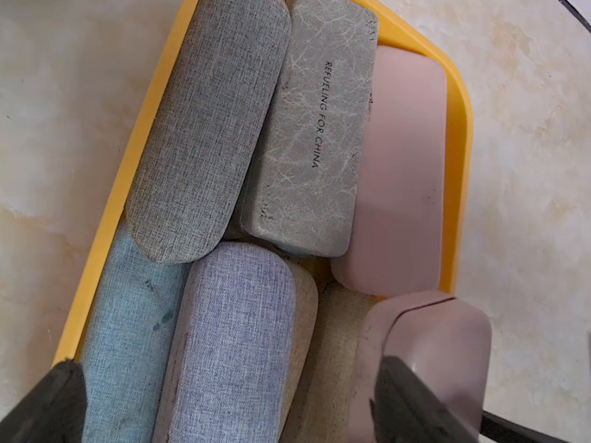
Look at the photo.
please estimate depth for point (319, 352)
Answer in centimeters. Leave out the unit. 29.7
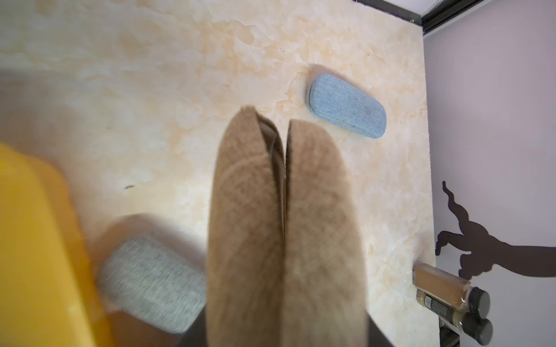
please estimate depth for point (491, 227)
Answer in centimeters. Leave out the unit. 43.4
